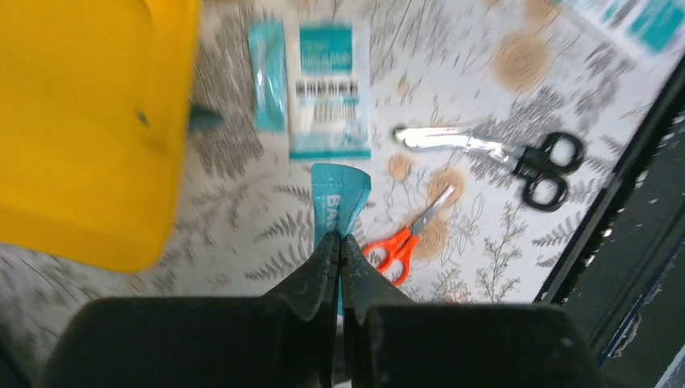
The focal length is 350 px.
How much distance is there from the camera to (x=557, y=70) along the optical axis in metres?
0.255

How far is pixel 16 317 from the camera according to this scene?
0.265m

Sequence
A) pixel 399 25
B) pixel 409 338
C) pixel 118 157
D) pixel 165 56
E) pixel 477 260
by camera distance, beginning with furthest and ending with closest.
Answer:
pixel 477 260, pixel 399 25, pixel 118 157, pixel 165 56, pixel 409 338

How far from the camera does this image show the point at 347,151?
0.255 m

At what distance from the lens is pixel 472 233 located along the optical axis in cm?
27.4

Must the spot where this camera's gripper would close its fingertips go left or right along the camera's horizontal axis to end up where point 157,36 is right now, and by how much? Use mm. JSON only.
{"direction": "left", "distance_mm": 77}

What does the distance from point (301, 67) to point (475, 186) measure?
15.6 centimetres

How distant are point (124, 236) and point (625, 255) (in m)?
0.368

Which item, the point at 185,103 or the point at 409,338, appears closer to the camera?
the point at 409,338

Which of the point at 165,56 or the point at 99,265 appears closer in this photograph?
the point at 165,56

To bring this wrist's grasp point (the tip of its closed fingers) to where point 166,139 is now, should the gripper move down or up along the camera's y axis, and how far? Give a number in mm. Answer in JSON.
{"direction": "up", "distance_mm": 46}

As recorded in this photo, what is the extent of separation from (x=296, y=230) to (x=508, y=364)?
9.46 inches

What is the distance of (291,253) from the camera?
0.269 metres

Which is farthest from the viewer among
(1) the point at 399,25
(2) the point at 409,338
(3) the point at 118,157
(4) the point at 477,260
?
(4) the point at 477,260

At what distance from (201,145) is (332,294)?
0.200 metres

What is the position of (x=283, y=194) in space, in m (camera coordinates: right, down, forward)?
(-0.046, -0.003, 0.260)

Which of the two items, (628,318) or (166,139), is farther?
(628,318)

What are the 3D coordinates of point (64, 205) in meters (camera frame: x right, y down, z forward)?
(-0.153, 0.004, 0.188)

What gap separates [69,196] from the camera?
0.609 feet

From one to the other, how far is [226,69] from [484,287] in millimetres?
259

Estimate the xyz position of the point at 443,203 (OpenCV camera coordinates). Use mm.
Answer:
(77, 4, 268)

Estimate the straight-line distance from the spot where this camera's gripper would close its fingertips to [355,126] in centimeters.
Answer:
12.4

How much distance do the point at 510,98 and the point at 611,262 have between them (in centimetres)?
16.4

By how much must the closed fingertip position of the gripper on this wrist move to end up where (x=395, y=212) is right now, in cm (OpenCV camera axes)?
(4.2, -0.7, 11.8)

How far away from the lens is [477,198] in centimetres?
26.9

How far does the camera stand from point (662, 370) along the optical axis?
1.000 ft

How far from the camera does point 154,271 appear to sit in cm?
26.5
